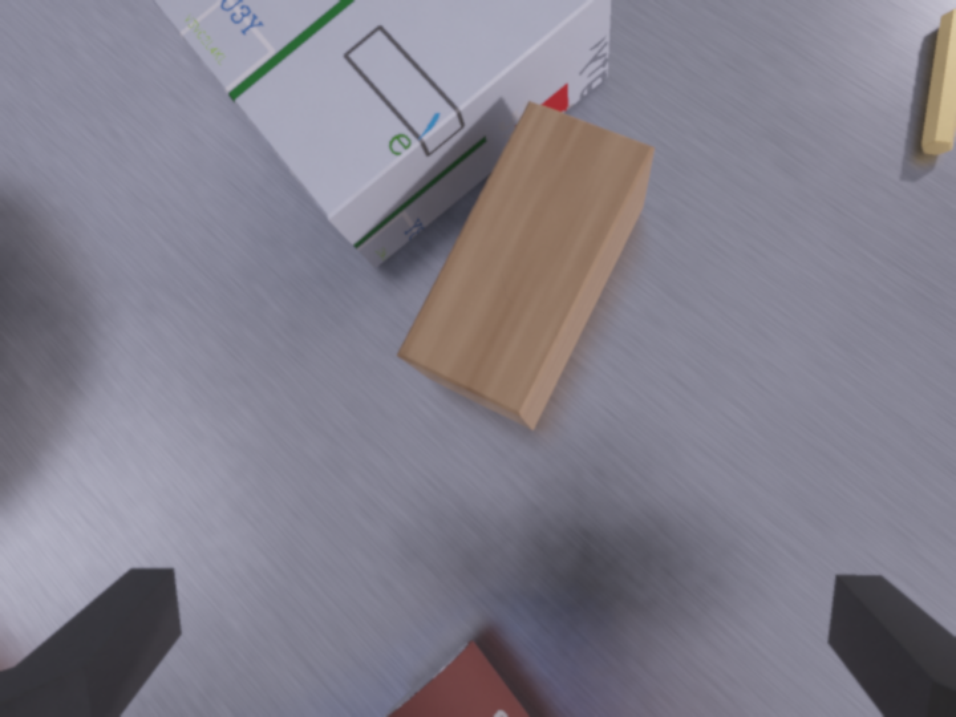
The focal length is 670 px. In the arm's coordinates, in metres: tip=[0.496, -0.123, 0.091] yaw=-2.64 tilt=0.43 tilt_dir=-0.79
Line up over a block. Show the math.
Block: at (530, 263)
Spot straight below the gripper: (541, 551)
Error right in the image ≈ 0.001 m
Error up in the image ≈ 0.078 m
Image right, in the arm's axes = (cos(yaw), sin(yaw)) = (cos(-2.64), sin(-2.64)) = (-0.877, -0.481)
Image up, in the arm's axes = (-sin(yaw), cos(yaw)) = (0.481, -0.877)
Move = error right * image right + error up * image up = 0.001 * (-0.877, -0.481) + 0.078 * (0.481, -0.877) = (0.037, -0.069) m
Goal = tip + move = (0.496, -0.123) + (0.037, -0.069) = (0.533, -0.192) m
Length of the move = sqrt(0.037^2 + (-0.069)^2) = 0.078 m
Lined up before the move (within 0.02 m)? 0.078 >= 0.02, so no
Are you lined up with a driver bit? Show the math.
Driver bit: at (942, 90)
Spot straight below the gripper: (541, 551)
Error right in the image ≈ 0.125 m
Error up in the image ≈ 0.139 m
Image right, in the arm's axes = (cos(yaw), sin(yaw)) = (cos(-2.64), sin(-2.64)) = (-0.877, -0.481)
Image up, in the arm's axes = (-sin(yaw), cos(yaw)) = (0.481, -0.877)
Move = error right * image right + error up * image up = 0.125 * (-0.877, -0.481) + 0.139 * (0.481, -0.877) = (-0.043, -0.182) m
Goal = tip + move = (0.496, -0.123) + (-0.043, -0.182) = (0.453, -0.305) m
Length of the move = sqrt((-0.043)^2 + (-0.182)^2) = 0.187 m
Lined up (within 0.02 m)? 0.187 >= 0.02, so no
